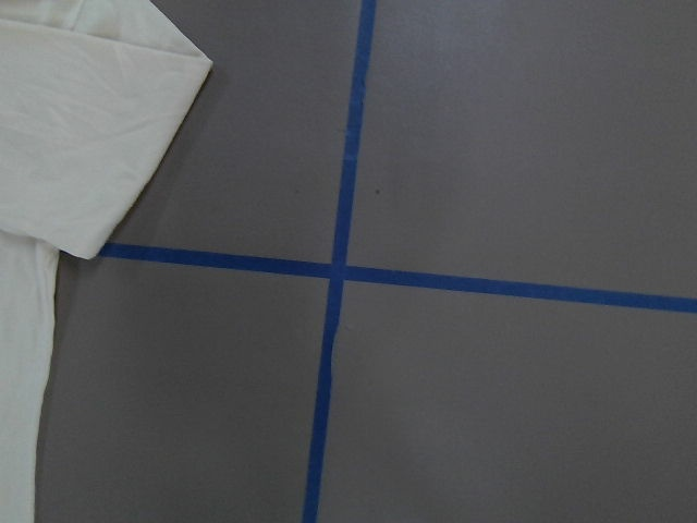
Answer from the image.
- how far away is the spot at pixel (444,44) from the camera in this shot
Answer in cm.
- Approx. 33.9 cm
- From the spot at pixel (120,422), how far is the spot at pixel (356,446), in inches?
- Approx. 6.4 in
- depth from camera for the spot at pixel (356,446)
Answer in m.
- Approx. 0.344 m
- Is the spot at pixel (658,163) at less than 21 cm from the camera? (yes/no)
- No
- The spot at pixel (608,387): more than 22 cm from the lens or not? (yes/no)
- Yes
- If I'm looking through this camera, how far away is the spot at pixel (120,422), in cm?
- Approx. 34.2 cm
